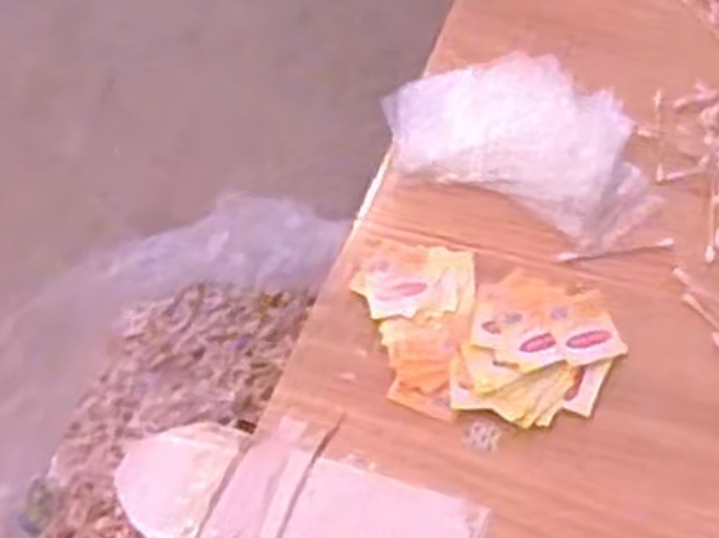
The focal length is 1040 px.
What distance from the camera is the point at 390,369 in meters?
0.581

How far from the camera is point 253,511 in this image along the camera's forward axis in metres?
0.552

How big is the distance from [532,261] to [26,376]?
571 mm

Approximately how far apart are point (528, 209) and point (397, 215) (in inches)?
3.11

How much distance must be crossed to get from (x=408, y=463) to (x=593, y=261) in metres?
0.157

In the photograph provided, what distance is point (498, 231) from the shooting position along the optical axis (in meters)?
0.614

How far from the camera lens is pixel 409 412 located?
56.9cm

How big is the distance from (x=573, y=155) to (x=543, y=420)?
0.170 metres

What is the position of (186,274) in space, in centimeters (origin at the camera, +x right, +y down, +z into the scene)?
(-14.7, 0.2, 95.9)

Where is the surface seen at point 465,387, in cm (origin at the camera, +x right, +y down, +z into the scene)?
(5.9, 6.2, 56.0)

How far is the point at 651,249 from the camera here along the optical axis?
1.960 feet

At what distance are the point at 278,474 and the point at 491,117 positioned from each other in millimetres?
244

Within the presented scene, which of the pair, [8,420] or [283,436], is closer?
[283,436]

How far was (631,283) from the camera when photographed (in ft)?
1.937

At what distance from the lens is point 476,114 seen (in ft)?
2.099

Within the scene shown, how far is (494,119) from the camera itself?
63.8 cm

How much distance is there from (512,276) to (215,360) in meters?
0.530

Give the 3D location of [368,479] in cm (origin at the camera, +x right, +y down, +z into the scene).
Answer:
(0.8, 10.7, 55.5)

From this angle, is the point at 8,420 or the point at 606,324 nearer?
the point at 606,324

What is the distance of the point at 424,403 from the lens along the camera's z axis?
56.9cm
